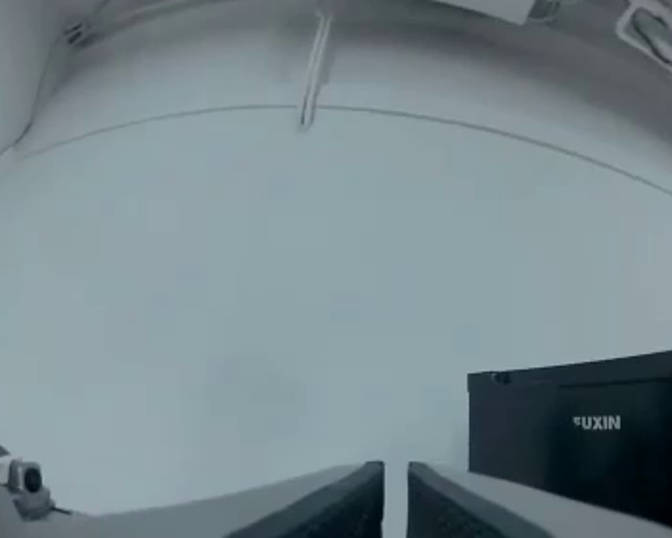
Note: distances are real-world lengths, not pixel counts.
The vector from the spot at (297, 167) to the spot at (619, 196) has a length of 1.288m.
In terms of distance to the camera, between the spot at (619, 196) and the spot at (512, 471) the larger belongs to the spot at (619, 196).
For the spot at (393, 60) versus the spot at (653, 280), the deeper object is the spot at (393, 60).
